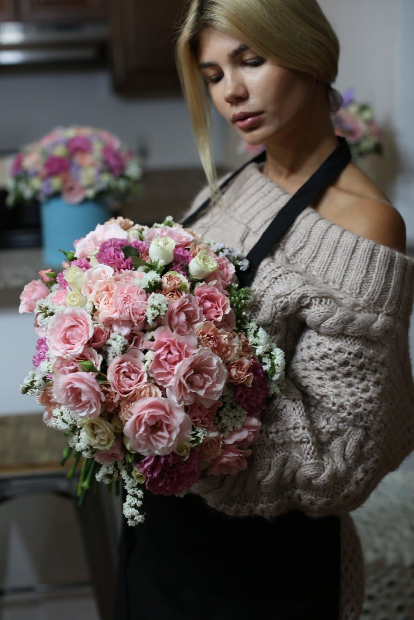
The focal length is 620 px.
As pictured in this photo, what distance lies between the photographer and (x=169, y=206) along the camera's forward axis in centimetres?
328

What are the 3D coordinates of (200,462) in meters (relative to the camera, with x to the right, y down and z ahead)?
(-0.01, 0.20, 0.80)

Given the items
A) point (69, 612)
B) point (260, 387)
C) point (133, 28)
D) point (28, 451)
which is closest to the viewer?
point (260, 387)

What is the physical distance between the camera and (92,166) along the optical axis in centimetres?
179

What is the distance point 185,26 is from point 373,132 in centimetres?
74

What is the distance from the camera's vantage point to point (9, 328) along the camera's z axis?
68.1 inches

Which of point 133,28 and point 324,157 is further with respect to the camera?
point 133,28

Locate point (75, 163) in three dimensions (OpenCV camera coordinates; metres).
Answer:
(-0.38, -0.42, 1.79)

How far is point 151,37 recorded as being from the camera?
2963 millimetres

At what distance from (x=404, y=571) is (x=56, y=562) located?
1.23 meters

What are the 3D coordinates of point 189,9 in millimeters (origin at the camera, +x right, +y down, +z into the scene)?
(-28, -475, 983)

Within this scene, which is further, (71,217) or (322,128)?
(71,217)

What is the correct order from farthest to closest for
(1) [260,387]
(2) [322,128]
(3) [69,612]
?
(3) [69,612] > (2) [322,128] > (1) [260,387]

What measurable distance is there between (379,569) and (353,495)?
0.57 metres

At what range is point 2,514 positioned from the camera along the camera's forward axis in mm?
2080

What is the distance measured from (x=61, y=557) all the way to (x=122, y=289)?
1.66 m

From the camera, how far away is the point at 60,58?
117 inches

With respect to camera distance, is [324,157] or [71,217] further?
[71,217]

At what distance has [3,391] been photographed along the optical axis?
1.70 m

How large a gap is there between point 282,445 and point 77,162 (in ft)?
3.99

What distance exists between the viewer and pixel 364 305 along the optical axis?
2.80 feet

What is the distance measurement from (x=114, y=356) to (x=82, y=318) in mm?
59

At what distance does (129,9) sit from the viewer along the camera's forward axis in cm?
292
